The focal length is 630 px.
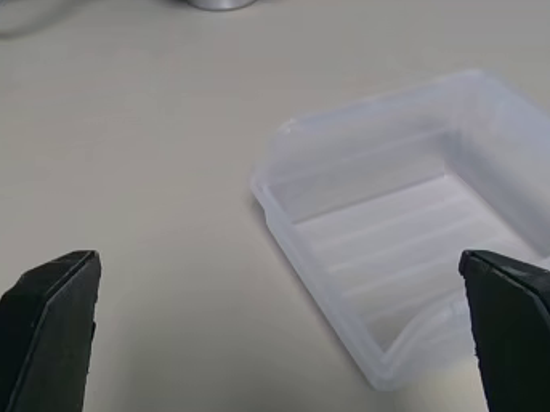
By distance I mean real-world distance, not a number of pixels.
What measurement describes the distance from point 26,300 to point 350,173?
0.602 feet

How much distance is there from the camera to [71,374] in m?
0.10

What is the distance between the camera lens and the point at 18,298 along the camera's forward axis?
0.296 ft

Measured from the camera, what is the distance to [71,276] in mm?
101

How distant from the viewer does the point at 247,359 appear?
8.26 inches

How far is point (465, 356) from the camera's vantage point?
0.21m

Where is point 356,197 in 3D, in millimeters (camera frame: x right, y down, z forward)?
(33, -3, 265)

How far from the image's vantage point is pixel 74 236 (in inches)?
9.74

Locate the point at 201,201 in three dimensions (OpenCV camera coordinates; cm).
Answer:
(-3.2, -0.2, 26.7)

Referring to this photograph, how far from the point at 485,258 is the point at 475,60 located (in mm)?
257

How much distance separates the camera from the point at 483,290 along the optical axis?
0.388ft

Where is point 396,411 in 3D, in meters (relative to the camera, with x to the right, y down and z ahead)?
(0.037, 0.064, 0.196)

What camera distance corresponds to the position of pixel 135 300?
228mm

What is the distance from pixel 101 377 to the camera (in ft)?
0.67
